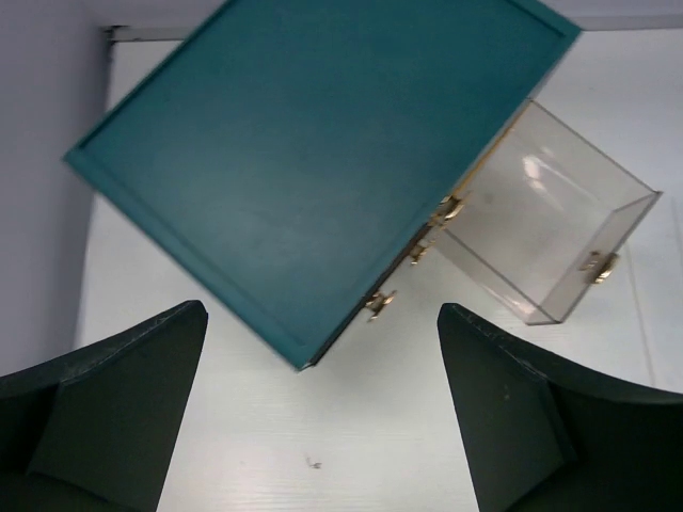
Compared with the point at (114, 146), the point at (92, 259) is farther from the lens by 0.229 m.
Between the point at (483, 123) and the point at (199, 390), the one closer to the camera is the point at (483, 123).
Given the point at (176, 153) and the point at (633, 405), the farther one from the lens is the point at (176, 153).
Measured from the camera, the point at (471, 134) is 0.294 m away.
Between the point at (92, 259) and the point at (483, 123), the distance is 0.486 m.
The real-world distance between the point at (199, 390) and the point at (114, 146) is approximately 0.300 m.
